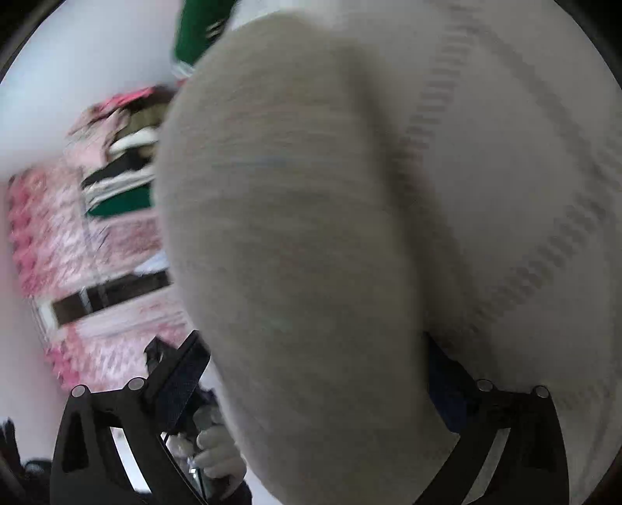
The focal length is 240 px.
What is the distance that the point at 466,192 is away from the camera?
0.067 meters

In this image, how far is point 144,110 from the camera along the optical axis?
110.8cm

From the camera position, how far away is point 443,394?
73mm

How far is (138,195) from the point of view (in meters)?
1.346

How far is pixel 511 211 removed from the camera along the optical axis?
5.5 centimetres

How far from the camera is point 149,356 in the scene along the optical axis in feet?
0.875

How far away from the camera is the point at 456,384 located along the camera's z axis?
0.220 ft
